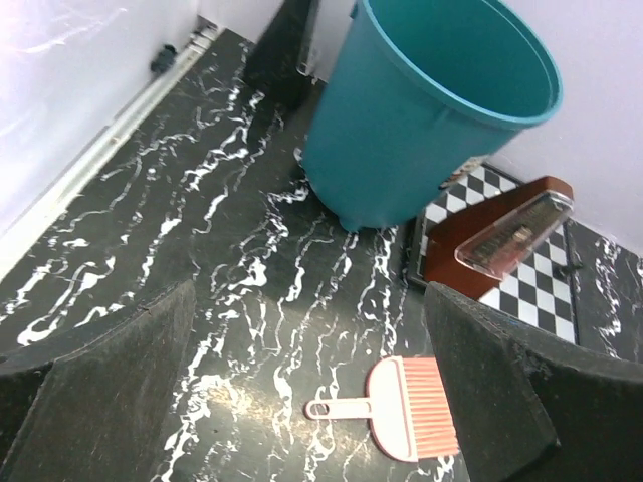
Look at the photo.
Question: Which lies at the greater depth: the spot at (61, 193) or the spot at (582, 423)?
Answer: The spot at (61, 193), it's more distant.

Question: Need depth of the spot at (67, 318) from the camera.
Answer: Around 40.6 cm.

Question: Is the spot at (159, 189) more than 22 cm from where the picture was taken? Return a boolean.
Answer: true

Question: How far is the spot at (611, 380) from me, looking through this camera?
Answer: About 6.2 cm from the camera.

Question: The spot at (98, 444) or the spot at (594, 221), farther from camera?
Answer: The spot at (594, 221).

